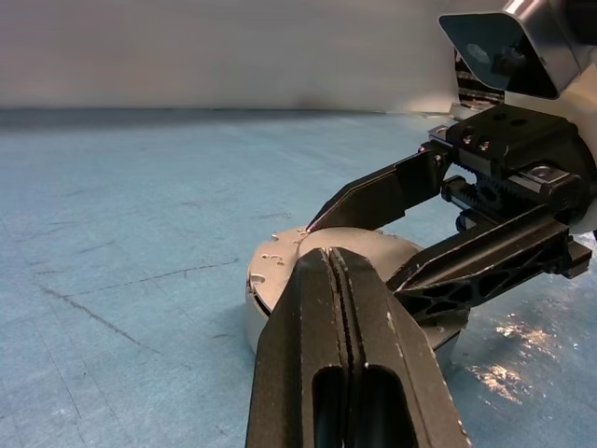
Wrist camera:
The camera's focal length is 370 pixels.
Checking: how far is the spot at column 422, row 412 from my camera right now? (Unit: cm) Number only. 5.5
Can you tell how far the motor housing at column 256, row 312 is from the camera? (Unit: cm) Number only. 13.6
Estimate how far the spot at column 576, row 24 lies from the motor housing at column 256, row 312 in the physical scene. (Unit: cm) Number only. 14.4
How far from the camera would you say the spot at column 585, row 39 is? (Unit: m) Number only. 0.120
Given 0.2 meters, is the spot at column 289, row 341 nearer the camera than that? yes
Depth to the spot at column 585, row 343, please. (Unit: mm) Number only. 199
